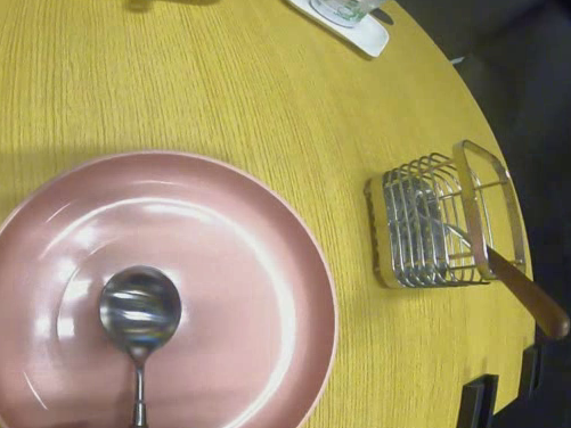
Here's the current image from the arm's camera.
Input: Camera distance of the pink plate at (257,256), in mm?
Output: Maybe 220 millimetres.
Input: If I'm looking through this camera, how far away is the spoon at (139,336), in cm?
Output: 15.8 centimetres.
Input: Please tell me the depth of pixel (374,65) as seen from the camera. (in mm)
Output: Depth: 404 millimetres.
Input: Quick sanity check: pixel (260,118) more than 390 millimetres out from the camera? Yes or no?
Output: No.
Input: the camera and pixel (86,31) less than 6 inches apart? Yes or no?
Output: No.
